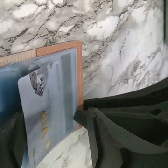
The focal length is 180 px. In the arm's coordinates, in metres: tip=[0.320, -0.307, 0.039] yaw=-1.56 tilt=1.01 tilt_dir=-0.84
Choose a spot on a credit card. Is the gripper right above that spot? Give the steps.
Credit card: pixel (47, 109)
Where the gripper would land: (44, 107)
Gap right in the image: about 0.005 m
Gap up in the image: about -0.004 m
Image right, in the arm's axes = (cos(yaw), sin(yaw)) = (cos(-1.56), sin(-1.56)) = (0.011, -1.000)
Image up, in the arm's axes = (-sin(yaw), cos(yaw)) = (1.000, 0.011)
Move = gap right * image right + gap up * image up = 0.005 * (0.011, -1.000) + (-0.004) * (1.000, 0.011) = (-0.004, -0.005) m
Goal = tip + move = (0.320, -0.307) + (-0.004, -0.005) = (0.316, -0.312) m
Length of the move = sqrt((-0.004)^2 + (-0.005)^2) = 0.006 m
Lined up (within 0.02 m)? 0.006 < 0.02, so yes
